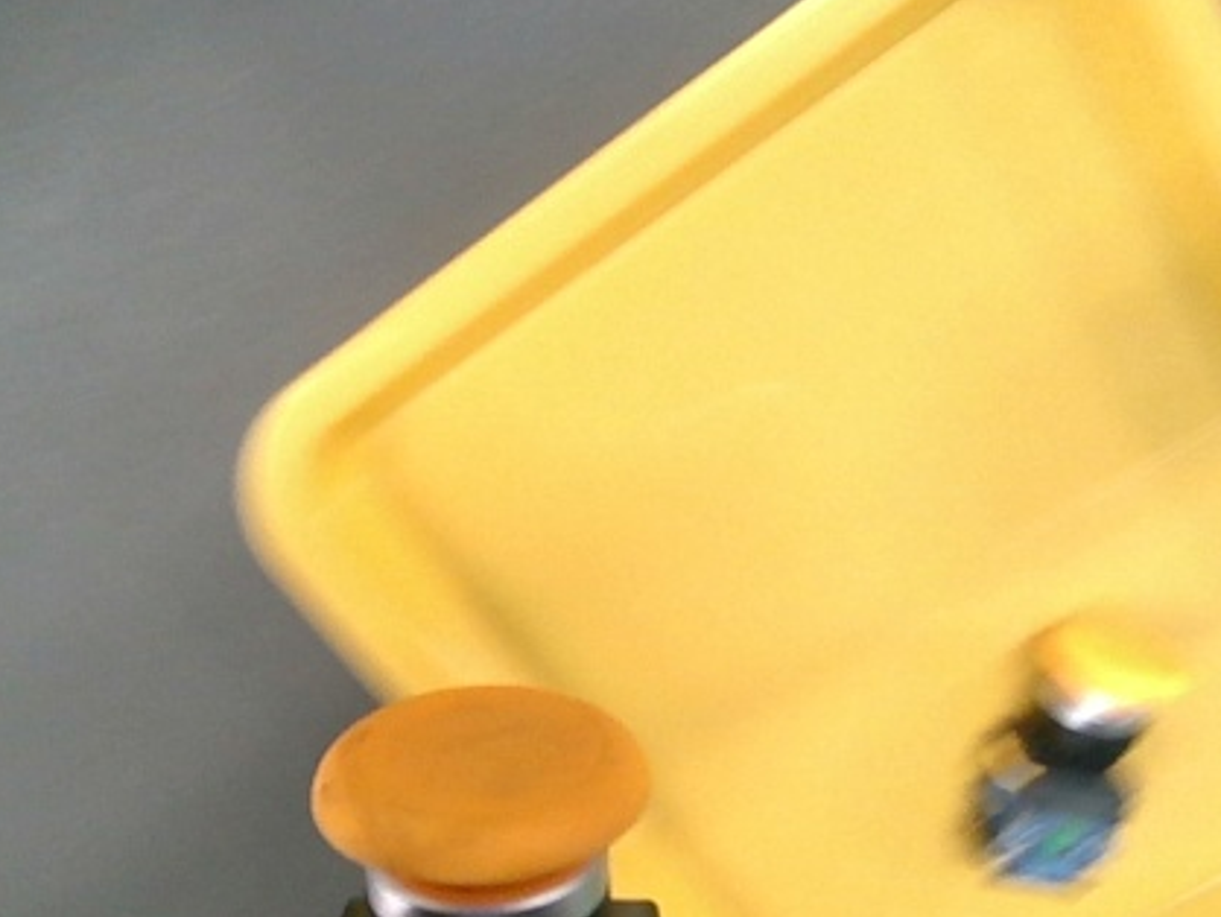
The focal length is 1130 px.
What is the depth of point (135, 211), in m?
0.302
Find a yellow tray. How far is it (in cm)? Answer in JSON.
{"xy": [956, 328], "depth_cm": 30.9}
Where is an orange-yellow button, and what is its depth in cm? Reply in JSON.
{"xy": [474, 789], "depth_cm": 13.1}
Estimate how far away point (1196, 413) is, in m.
0.317
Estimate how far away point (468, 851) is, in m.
0.121
